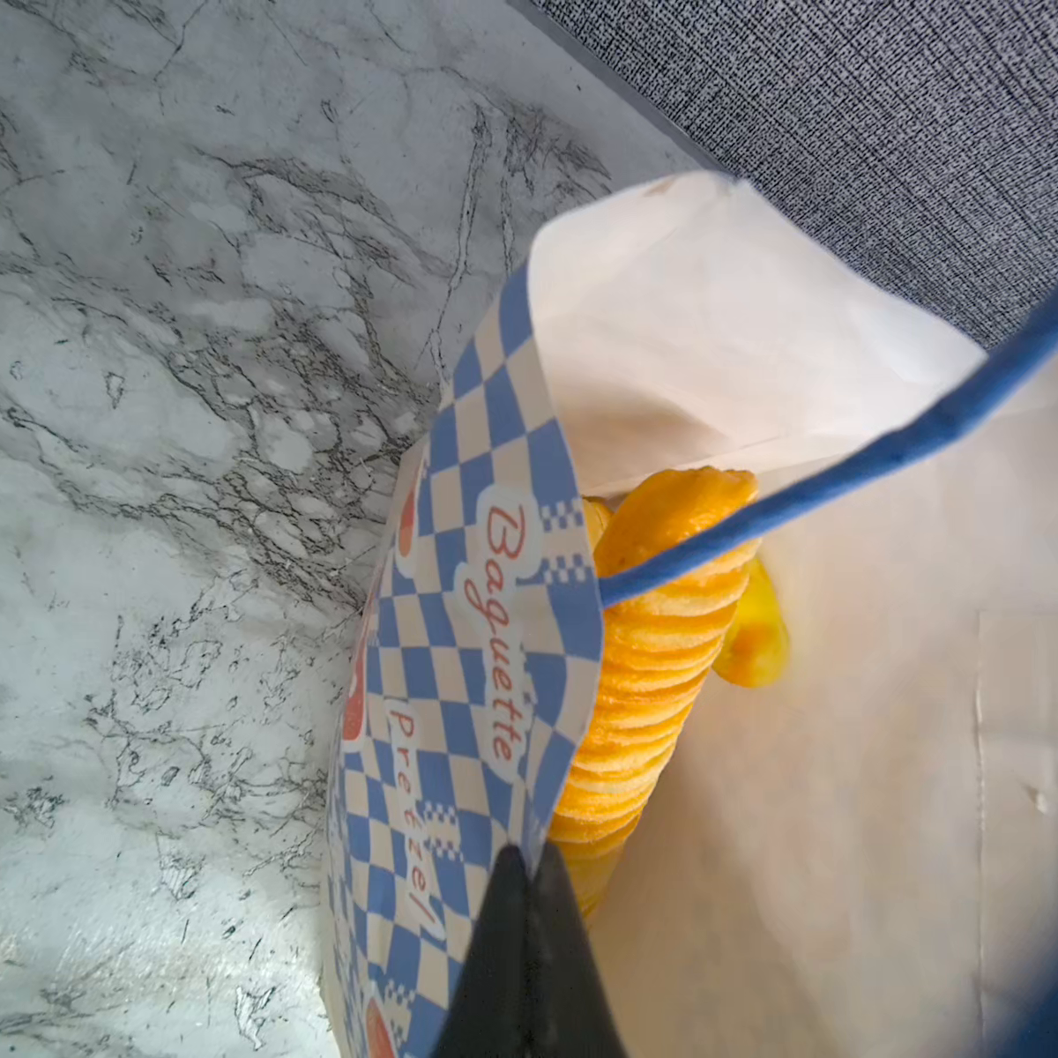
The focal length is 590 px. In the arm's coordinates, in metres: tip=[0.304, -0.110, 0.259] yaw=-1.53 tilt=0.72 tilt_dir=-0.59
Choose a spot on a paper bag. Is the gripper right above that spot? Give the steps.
Paper bag: pixel (968, 600)
Going straight down, the gripper lands at: (480, 854)
Error right in the picture ~ 0.174 m
Error up in the picture ~ 0.041 m
Picture right, in the arm's axes = (cos(yaw), sin(yaw)) = (cos(-1.53), sin(-1.53)) = (0.041, -0.999)
Picture up, in the arm's axes = (-sin(yaw), cos(yaw)) = (0.999, 0.041)
Move = error right * picture right + error up * picture up = 0.174 * (0.041, -0.999) + 0.041 * (0.999, 0.041) = (0.048, -0.172) m
New position = tip + move = (0.304, -0.110) + (0.048, -0.172) = (0.352, -0.282) m
Distance to move = sqrt(0.048**2 + (-0.172)**2) = 0.179 m
Lined up (within 0.02 m)? 0.179 >= 0.02, so no
